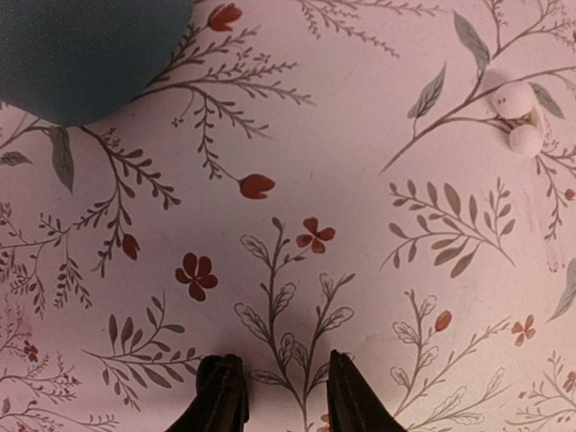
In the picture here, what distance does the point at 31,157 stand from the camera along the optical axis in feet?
0.406

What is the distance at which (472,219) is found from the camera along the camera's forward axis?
0.094m

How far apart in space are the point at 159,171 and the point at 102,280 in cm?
5.4

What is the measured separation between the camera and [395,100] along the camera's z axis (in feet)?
0.325

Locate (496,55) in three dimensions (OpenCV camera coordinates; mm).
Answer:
(86, -63, 93)

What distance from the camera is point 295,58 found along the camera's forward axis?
10.5 cm

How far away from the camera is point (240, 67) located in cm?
10.8

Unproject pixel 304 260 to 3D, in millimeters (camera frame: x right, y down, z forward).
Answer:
(7, 16, 102)

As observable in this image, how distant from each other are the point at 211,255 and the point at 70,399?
4.92 inches

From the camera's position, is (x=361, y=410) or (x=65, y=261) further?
(x=65, y=261)

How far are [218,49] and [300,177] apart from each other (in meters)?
0.062

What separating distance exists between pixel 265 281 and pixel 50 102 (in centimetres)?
10.3

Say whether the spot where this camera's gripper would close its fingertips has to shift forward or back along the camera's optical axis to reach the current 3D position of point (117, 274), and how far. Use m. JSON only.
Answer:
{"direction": "forward", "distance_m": 0.019}

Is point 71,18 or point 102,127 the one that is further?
point 102,127

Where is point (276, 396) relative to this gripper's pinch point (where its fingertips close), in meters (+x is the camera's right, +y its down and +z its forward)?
(-0.004, 0.018, 0.008)

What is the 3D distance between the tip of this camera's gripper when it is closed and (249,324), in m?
0.020

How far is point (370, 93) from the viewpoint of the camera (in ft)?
0.330

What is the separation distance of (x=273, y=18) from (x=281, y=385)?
142mm

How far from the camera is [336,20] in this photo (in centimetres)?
10.3

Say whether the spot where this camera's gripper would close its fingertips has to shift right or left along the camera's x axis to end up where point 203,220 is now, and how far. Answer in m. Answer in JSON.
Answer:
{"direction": "left", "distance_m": 0.029}

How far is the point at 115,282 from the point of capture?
4.44 inches

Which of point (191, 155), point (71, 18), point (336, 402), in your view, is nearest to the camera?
point (71, 18)

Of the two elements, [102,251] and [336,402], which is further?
[102,251]

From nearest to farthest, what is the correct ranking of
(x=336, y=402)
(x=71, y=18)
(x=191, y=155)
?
(x=71, y=18)
(x=336, y=402)
(x=191, y=155)

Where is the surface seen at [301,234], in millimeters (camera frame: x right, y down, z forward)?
(6, 8, 102)

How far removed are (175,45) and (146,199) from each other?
62mm

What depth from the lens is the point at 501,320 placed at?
0.090m
